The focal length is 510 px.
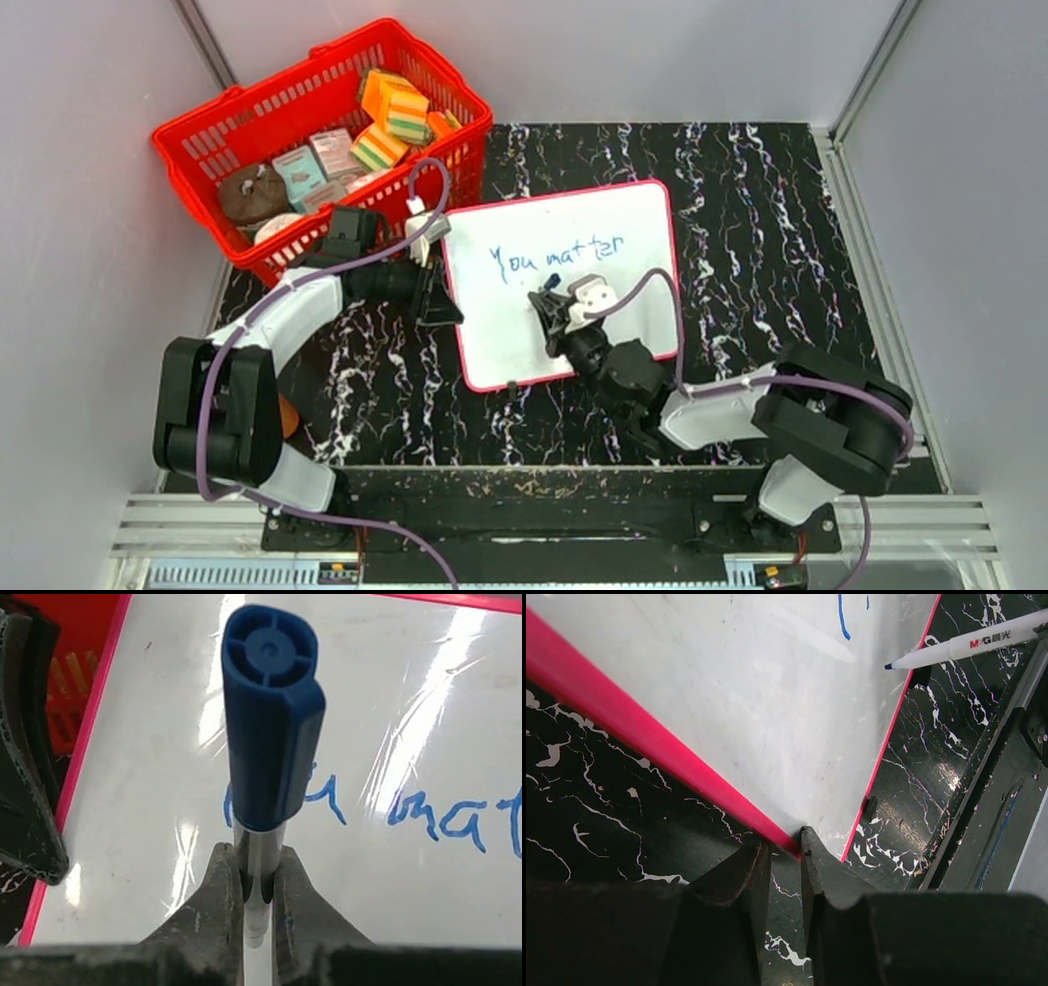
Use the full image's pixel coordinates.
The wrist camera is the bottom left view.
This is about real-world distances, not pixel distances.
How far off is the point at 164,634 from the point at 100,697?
43 mm

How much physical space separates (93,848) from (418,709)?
159 millimetres

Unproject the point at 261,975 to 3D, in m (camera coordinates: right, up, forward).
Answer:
(0.000, -0.077, 0.208)

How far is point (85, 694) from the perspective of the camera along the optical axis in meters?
0.415

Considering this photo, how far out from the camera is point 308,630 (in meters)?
0.062

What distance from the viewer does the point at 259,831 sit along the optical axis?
0.097 meters

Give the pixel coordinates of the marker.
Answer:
(272, 713)

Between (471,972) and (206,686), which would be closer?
(471,972)

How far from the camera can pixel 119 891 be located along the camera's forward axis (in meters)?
0.226

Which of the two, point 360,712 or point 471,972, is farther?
point 360,712

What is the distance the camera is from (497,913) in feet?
0.631

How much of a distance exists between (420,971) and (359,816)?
181 millimetres

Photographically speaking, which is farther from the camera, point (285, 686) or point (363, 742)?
point (363, 742)

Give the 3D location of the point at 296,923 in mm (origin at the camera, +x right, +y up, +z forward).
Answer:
(6, -24, 91)

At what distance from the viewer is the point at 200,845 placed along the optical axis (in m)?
0.223

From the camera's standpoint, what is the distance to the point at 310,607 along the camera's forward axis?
23.3 centimetres

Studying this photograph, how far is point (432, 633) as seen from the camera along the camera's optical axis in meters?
0.218

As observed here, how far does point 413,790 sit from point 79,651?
0.950 ft
